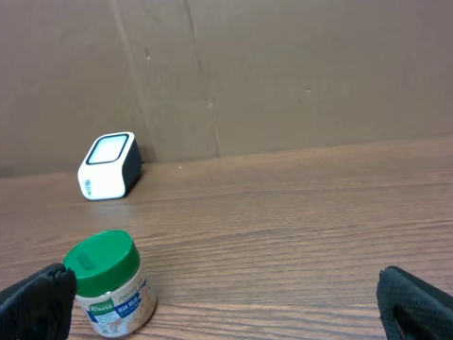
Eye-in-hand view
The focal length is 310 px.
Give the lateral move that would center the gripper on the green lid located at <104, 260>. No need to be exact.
Should be 12 cm left.
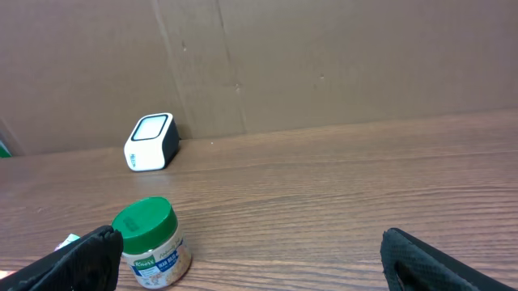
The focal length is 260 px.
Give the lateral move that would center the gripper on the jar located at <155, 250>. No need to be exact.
Should be 11 cm left.
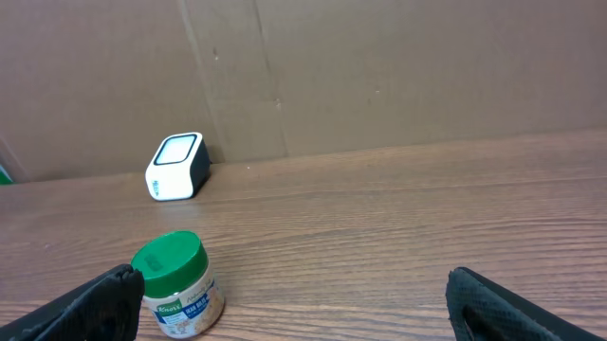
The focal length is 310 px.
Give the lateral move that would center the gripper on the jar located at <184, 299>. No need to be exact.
Should be 11 cm left.
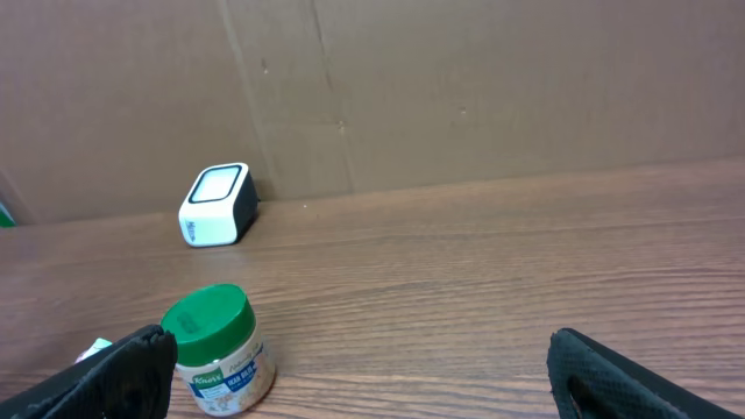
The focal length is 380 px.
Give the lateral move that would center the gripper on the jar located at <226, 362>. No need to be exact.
Should be 10 cm left.
